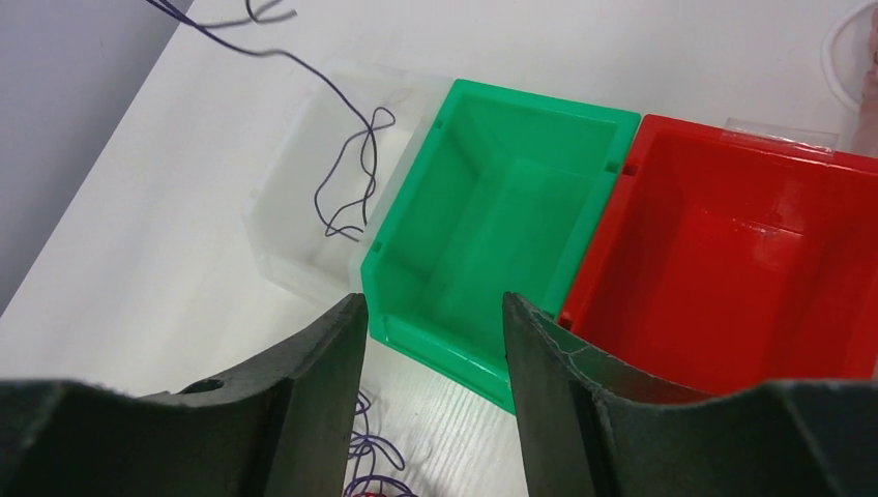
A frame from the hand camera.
The green tray near (x=486, y=230), when compared with the pink cloth near (x=867, y=132) in the photo, sits on the left.
To line up with the gripper, the white bin near (x=282, y=207) must be moved to the right in this image.
Toward the white bin near (x=282, y=207), the pink cloth near (x=867, y=132) must move in the image in this vertical direction: down.
In this shot, the vertical image direction of the pink cloth near (x=867, y=132) with respect to the green tray near (x=486, y=230) is up.
